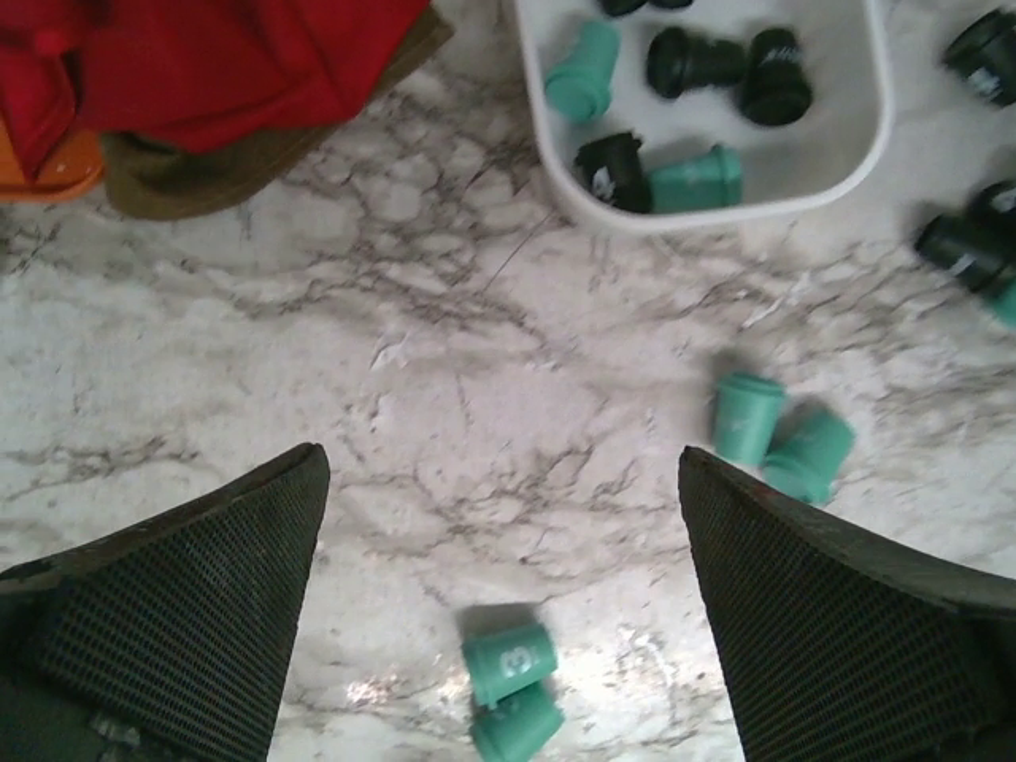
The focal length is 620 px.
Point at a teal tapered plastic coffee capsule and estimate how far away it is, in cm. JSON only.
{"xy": [513, 659], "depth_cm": 30.0}
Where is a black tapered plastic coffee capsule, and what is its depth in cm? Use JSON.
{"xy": [686, 62], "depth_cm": 31.5}
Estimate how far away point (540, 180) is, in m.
0.338
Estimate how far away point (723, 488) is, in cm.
12.1
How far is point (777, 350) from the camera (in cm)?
33.8
